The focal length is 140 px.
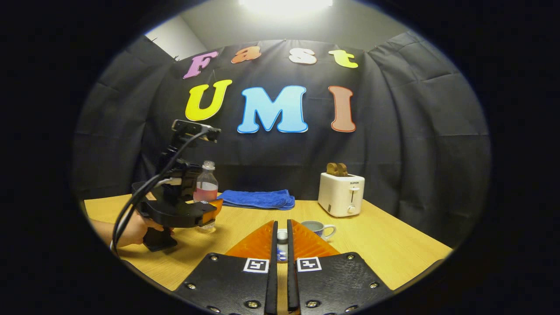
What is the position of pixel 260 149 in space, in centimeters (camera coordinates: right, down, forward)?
(-9.6, -6.4, 67.3)

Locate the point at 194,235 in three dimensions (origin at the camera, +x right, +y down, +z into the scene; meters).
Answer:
(-0.231, 0.226, 0.270)

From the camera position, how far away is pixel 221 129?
0.67m

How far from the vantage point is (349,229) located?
341mm

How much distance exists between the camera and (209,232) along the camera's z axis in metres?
0.30

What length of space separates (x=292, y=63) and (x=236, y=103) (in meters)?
0.47

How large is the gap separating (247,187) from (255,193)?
0.186 feet

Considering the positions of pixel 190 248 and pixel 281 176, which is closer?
pixel 190 248

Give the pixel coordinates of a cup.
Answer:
(319, 228)

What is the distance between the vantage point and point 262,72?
67.3cm

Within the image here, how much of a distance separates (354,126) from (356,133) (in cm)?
4.5

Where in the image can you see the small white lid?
(282,236)

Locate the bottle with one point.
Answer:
(207, 183)

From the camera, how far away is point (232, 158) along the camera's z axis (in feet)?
2.24

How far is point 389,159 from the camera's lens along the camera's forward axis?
0.59 meters

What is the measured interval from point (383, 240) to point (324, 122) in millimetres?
634

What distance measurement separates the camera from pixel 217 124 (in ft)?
2.19

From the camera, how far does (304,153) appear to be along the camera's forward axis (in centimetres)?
66.9

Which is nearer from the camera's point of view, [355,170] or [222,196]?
[222,196]

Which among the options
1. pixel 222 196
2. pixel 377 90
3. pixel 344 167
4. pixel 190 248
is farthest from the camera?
pixel 377 90

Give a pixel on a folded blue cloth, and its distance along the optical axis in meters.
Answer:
(258, 199), 0.573 meters
